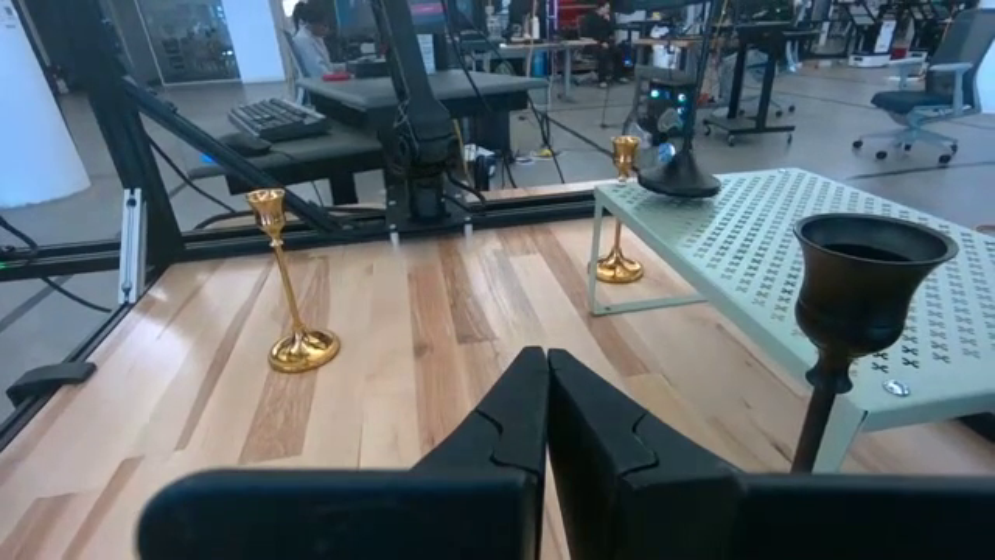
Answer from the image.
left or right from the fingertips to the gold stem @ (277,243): Left.
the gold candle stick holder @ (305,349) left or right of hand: Left.
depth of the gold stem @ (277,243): 437 mm.
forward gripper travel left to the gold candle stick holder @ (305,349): 329 mm.
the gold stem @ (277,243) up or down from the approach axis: Down.
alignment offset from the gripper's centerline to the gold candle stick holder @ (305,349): Left 194 mm; down 171 mm.
